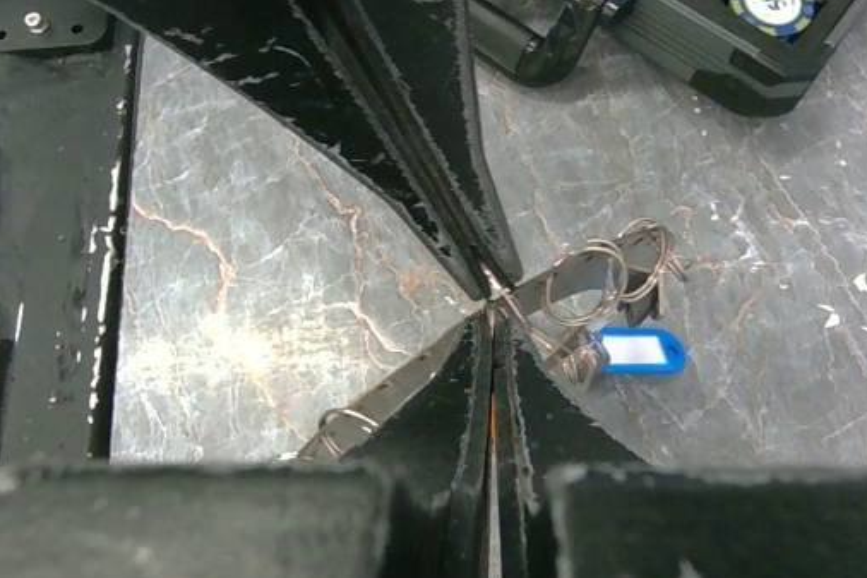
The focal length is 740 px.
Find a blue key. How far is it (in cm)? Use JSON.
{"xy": [636, 350], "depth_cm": 31.9}
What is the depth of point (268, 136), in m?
0.38
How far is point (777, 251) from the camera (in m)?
0.36
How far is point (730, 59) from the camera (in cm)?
33.9
